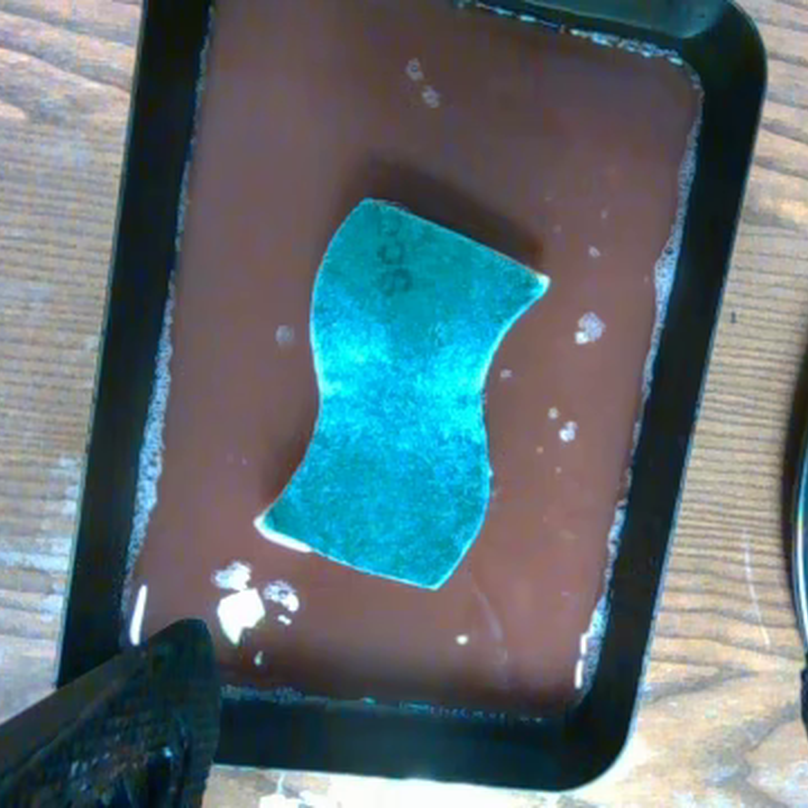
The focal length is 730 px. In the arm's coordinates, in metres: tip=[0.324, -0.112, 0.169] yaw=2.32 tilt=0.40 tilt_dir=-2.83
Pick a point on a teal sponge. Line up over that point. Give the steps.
Teal sponge: at (400, 393)
Where the gripper would land: (430, 462)
Offset right in the picture ≈ -0.010 m
Offset up in the picture ≈ 0.023 m
Picture right, in the arm's axes = (cos(yaw), sin(yaw)) = (cos(2.32), sin(2.32)) = (-0.681, 0.732)
Picture up, in the arm's axes = (-sin(yaw), cos(yaw)) = (-0.732, -0.681)
Move = offset right × picture right + offset up × picture up = -0.010 × (-0.681, 0.732) + 0.023 × (-0.732, -0.681) = (-0.010, -0.023) m
Goal = tip + move = (0.324, -0.112) + (-0.010, -0.023) = (0.314, -0.135) m
Length of the move = √((-0.010)² + (-0.023)²) = 0.025 m
Lined up already (within 0.02 m)? 0.025 ≥ 0.02, so no
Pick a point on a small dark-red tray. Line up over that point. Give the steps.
Small dark-red tray: at (216, 268)
Where the gripper would land: (430, 462)
Offset right in the picture ≈ -0.072 m
Offset up in the picture ≈ 0.064 m
Picture right, in the arm's axes = (cos(yaw), sin(yaw)) = (cos(2.32), sin(2.32)) = (-0.681, 0.732)
Picture up, in the arm's axes = (-sin(yaw), cos(yaw)) = (-0.732, -0.681)
Move = offset right × picture right + offset up × picture up = -0.072 × (-0.681, 0.732) + 0.064 × (-0.732, -0.681) = (0.002, -0.096) m
Goal = tip + move = (0.324, -0.112) + (0.002, -0.096) = (0.326, -0.208) m
Length of the move = √(0.002² + (-0.096)²) = 0.096 m
Lined up already (within 0.02 m)? 0.096 ≥ 0.02, so no
